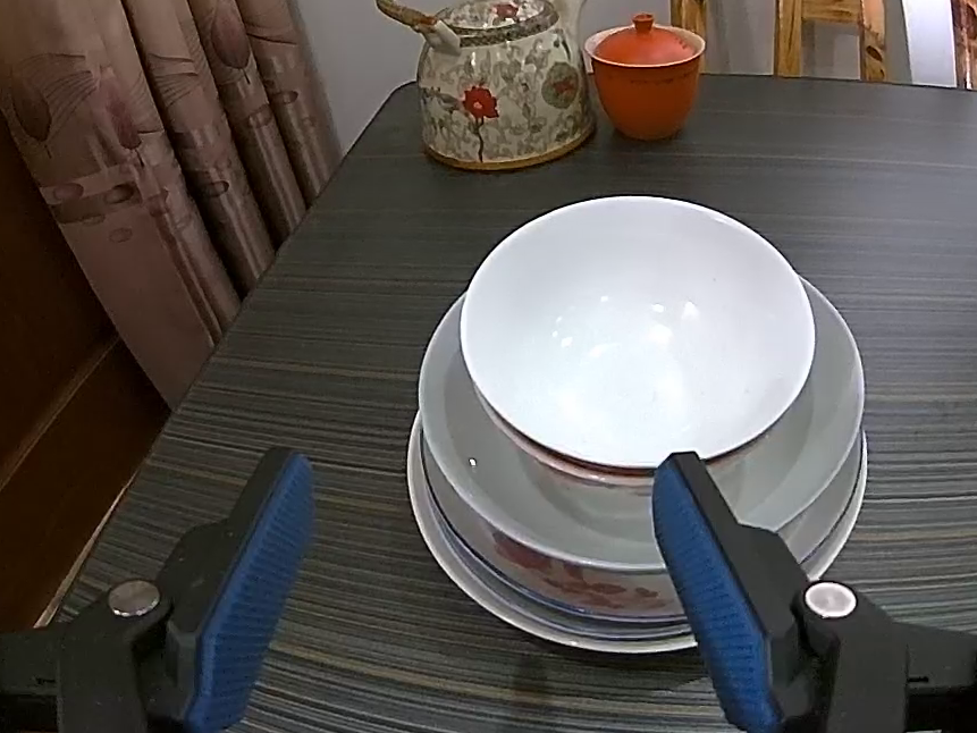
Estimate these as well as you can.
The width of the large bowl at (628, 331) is 4.4 inches.
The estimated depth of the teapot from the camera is 18.3 inches.
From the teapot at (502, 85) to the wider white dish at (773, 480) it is 13.6 inches.
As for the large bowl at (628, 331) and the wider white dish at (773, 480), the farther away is the large bowl.
